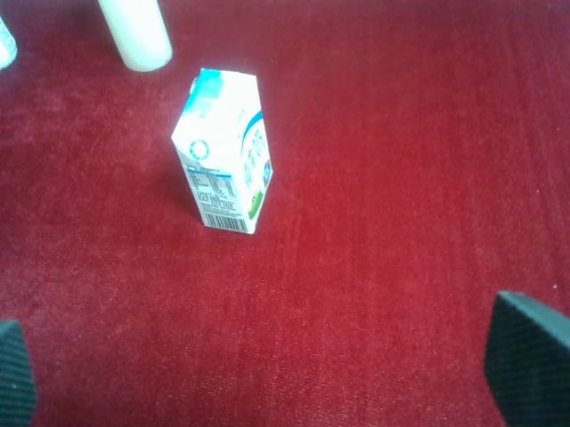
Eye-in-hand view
What's the distance to the spot at pixel 109,165 from the camera position?
Options: 814 millimetres | 1416 millimetres | 468 millimetres | 269 millimetres
468 millimetres
Distance from camera to the spot at pixel 386,186 minus distance to the spot at pixel 334,400: what is it?
Options: 86 millimetres | 43 millimetres | 173 millimetres
86 millimetres
Estimate the camera's range to the spot at pixel 58,304.
Options: 809 millimetres | 400 millimetres
400 millimetres
Depth order question: does the spot at pixel 179,139 come after the spot at pixel 537,232 going away from the camera?
Options: No | Yes
No
depth from camera for the spot at pixel 407,280
Options: 197 millimetres | 391 millimetres | 278 millimetres
391 millimetres
How far is the spot at pixel 109,165 located from the spot at pixel 537,232?
Options: 559 millimetres | 215 millimetres | 346 millimetres
346 millimetres
Please estimate how far the spot at pixel 407,280 lies from the spot at pixel 386,186.
Options: 84 millimetres | 46 millimetres
84 millimetres
